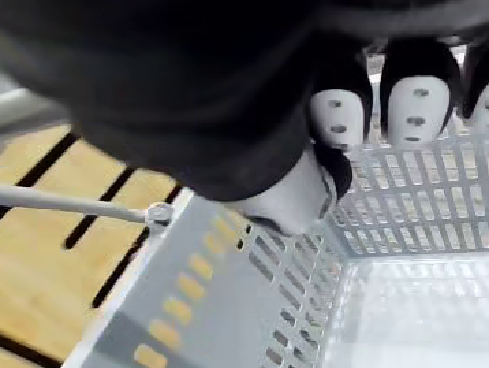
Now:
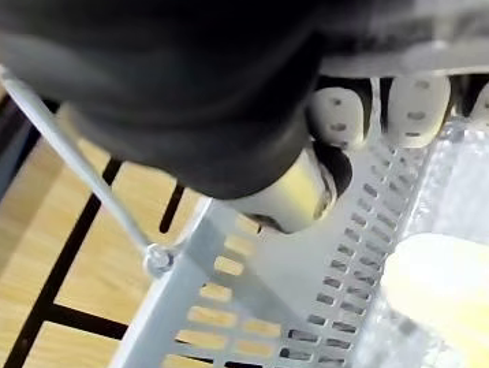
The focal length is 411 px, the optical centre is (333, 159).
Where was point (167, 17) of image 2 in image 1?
on the gripper
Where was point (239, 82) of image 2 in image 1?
on the gripper
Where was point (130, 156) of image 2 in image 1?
on the gripper
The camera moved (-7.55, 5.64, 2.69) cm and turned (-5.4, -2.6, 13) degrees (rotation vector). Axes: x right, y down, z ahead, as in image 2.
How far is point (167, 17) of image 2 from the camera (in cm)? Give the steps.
Same point in image 1: it moves with the camera, so can't triangulate
Depth ≈ 5.0 cm
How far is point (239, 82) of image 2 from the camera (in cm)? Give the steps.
Same point in image 1: it moves with the camera, so can't triangulate
Depth ≈ 5.9 cm
